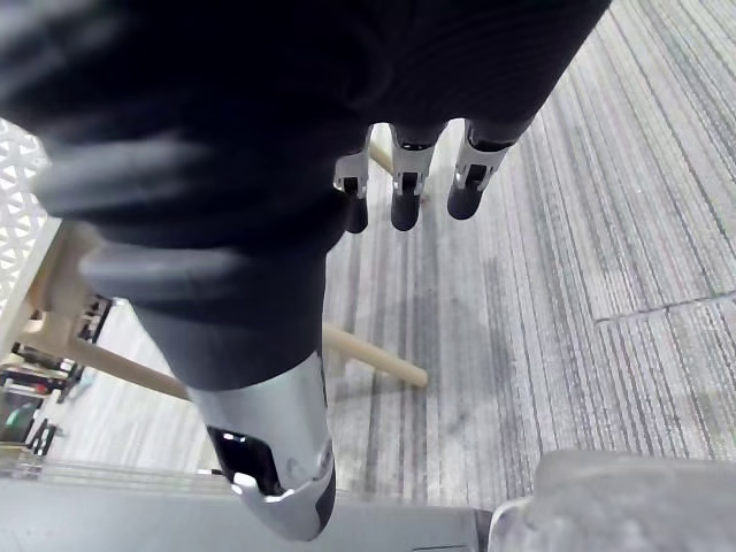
(1) Is it the case that the point at (44, 184) lies farther from the camera than the point at (466, 156)? Write 1 for yes and 0 for no.
Solution: 0
(2) Depth estimate for the point at (192, 332), please. Roughly is fine. Answer in a sentence.
Solution: The depth is 5 cm.
(3) Range to the point at (322, 396)? Roughly is fine. Tell me briefly.
Solution: Depth: 7 cm.
(4) is the point at (320, 408) closer than 4 cm to the camera
Write 1 for yes and 0 for no.
Solution: 0
